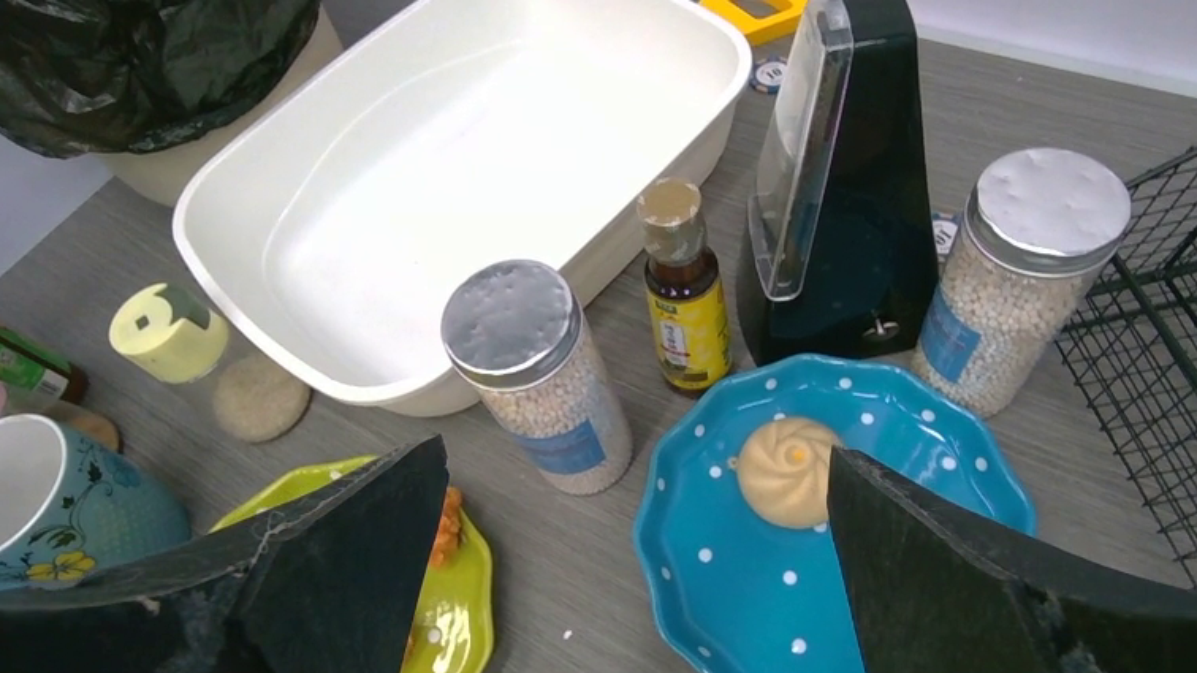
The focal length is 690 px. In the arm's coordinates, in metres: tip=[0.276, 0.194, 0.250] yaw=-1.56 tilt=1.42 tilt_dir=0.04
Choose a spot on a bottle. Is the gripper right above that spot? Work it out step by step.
Bottle: pixel (686, 304)
Spot straight below the gripper: (713, 644)
Error right in the image: about 0.001 m
Error up in the image: about 0.141 m
Image right, in the arm's axes = (cos(yaw), sin(yaw)) = (cos(-1.56), sin(-1.56)) = (0.011, -1.000)
Image up, in the arm's axes = (-sin(yaw), cos(yaw)) = (1.000, 0.011)
Move = error right * image right + error up * image up = 0.001 * (0.011, -1.000) + 0.141 * (1.000, 0.011) = (0.141, 0.001) m
Goal = tip + move = (0.276, 0.194) + (0.141, 0.001) = (0.417, 0.195) m
Distance to move = sqrt(0.141^2 + 0.001^2) = 0.141 m
Lined up (within 0.02 m)? 0.141 >= 0.02, so no
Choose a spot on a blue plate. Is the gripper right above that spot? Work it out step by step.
Blue plate: pixel (752, 613)
Spot straight below the gripper: (713, 644)
Error right in the image: about 0.020 m
Error up in the image: about 0.015 m
Image right, in the arm's axes = (cos(yaw), sin(yaw)) = (cos(-1.56), sin(-1.56)) = (0.011, -1.000)
Image up, in the arm's axes = (-sin(yaw), cos(yaw)) = (1.000, 0.011)
Move = error right * image right + error up * image up = 0.020 * (0.011, -1.000) + 0.015 * (1.000, 0.011) = (0.015, -0.020) m
Goal = tip + move = (0.276, 0.194) + (0.015, -0.020) = (0.291, 0.174) m
Distance to move = sqrt(0.015^2 + (-0.020)^2) = 0.025 m
Lined up (within 0.02 m)? 0.025 >= 0.02, so no
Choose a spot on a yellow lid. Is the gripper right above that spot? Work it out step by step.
Yellow lid: pixel (170, 333)
Spot straight below the gripper: (713, 644)
Error right in the image: about -0.275 m
Error up in the image: about 0.146 m
Image right, in the arm's axes = (cos(yaw), sin(yaw)) = (cos(-1.56), sin(-1.56)) = (0.011, -1.000)
Image up, in the arm's axes = (-sin(yaw), cos(yaw)) = (1.000, 0.011)
Move = error right * image right + error up * image up = -0.275 * (0.011, -1.000) + 0.146 * (1.000, 0.011) = (0.143, 0.277) m
Goal = tip + move = (0.276, 0.194) + (0.143, 0.277) = (0.419, 0.471) m
Distance to move = sqrt(0.143^2 + 0.277^2) = 0.312 m
Lined up (within 0.02 m)? 0.312 >= 0.02, so no
